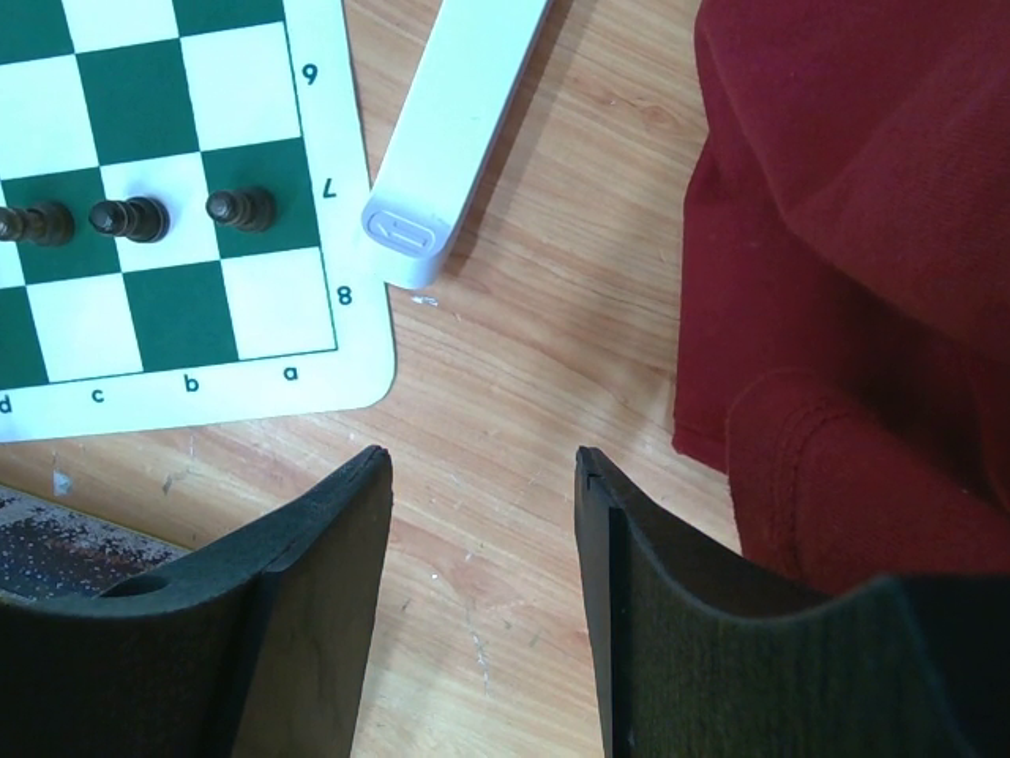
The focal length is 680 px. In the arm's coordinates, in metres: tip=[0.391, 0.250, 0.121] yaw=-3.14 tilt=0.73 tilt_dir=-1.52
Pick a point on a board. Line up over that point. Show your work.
Board: at (29, 101)
Going straight down, the gripper lands at: (502, 392)
Error right in the image: about -0.164 m
Error up in the image: about 0.100 m
Image right, in the arm's axes = (cos(yaw), sin(yaw)) = (cos(-3.14), sin(-3.14)) = (-1.000, -0.002)
Image up, in the arm's axes = (-sin(yaw), cos(yaw)) = (0.002, -1.000)
Move = error right * image right + error up * image up = -0.164 * (-1.000, -0.002) + 0.100 * (0.002, -1.000) = (0.164, -0.100) m
Target = tip + move = (0.391, 0.250) + (0.164, -0.100) = (0.555, 0.150) m
Distance to move = sqrt(0.164^2 + (-0.100)^2) = 0.192 m
Lined up before the move (within 0.02 m)? 0.192 >= 0.02, so no
